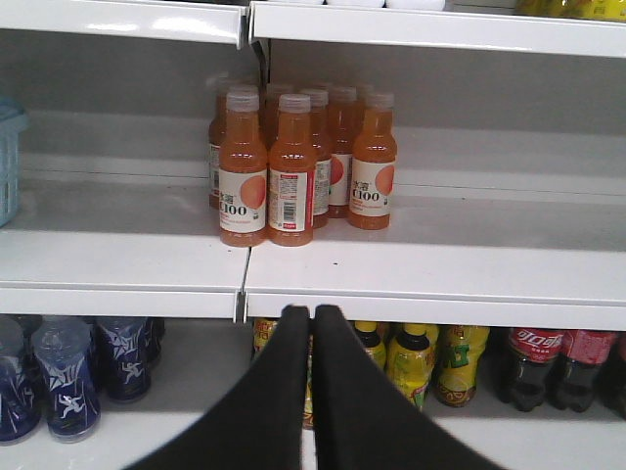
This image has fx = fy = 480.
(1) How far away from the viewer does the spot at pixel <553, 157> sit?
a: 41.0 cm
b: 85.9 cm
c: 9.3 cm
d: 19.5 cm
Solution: b
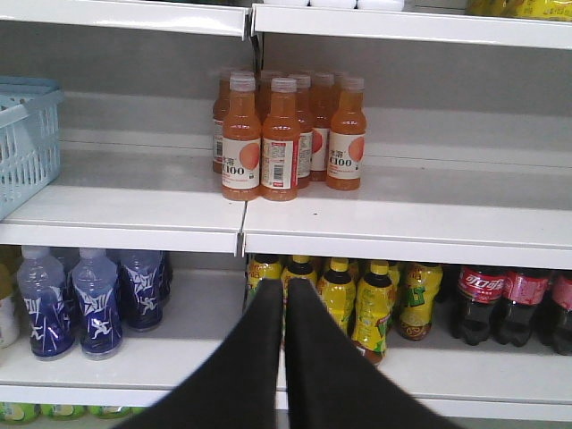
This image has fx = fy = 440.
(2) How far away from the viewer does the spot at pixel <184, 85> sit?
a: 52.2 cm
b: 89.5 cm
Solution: b
